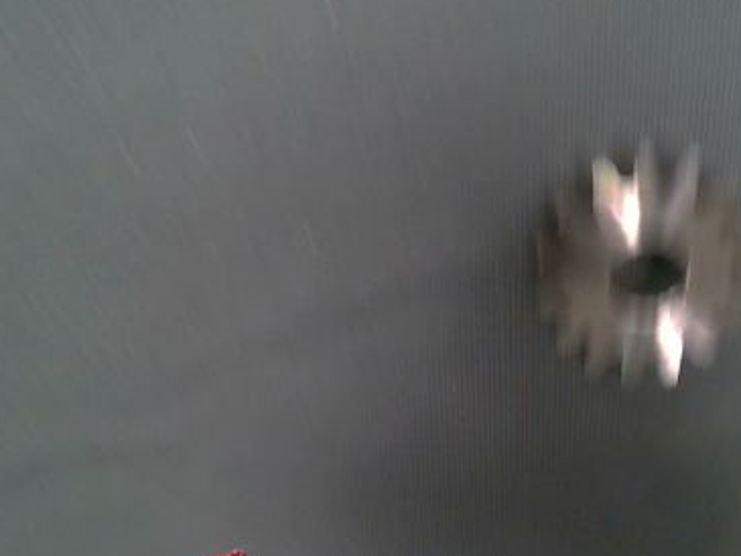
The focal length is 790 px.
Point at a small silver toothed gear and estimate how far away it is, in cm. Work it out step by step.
Location: (616, 309)
Endpoints: (539, 253), (737, 271)
Apparent span = sqrt((737 - 539)^2 + (271 - 253)^2) = 199 px
Physical span: about 4.4 cm
Distance from the camera = focal length * physical span / apparent span = 790 * 4.4 / 199 = 17.5 cm
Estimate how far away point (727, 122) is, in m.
0.159
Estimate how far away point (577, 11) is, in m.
0.150
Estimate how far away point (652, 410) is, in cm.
18.7
